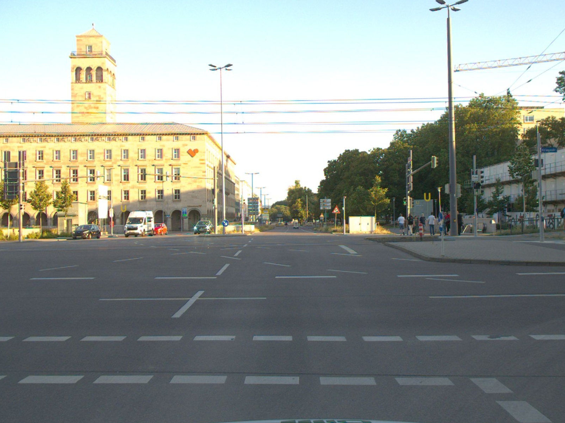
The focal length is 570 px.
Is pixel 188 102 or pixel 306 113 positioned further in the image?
pixel 306 113

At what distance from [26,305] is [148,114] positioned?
2105 centimetres

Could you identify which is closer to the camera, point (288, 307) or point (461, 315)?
point (461, 315)

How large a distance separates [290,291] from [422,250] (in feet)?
30.7

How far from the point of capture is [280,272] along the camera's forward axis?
14643 mm

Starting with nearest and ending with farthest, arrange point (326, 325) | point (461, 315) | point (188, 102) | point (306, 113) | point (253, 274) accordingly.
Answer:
point (326, 325)
point (461, 315)
point (253, 274)
point (188, 102)
point (306, 113)

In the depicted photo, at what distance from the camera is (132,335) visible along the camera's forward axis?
7303mm

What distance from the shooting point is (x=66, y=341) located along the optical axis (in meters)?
7.12

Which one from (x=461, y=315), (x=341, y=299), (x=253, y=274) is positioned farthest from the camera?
(x=253, y=274)

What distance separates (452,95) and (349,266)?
2444cm

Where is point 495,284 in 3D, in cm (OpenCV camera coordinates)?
(441, 143, 1168)

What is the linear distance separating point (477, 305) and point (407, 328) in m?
2.31

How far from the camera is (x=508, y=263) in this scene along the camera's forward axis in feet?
51.1

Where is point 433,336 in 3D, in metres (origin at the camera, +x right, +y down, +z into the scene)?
(1.89, 1.49, 7.10)

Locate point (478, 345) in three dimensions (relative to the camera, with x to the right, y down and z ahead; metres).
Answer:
(2.31, 1.51, 6.65)

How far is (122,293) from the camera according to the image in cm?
1122

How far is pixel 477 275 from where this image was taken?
13417 millimetres

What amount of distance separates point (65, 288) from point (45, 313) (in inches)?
117

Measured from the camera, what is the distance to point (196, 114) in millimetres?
29400

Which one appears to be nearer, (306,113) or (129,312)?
(129,312)

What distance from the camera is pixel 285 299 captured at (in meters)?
10.1

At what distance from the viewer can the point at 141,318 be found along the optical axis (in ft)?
28.3

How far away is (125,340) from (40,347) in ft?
3.13
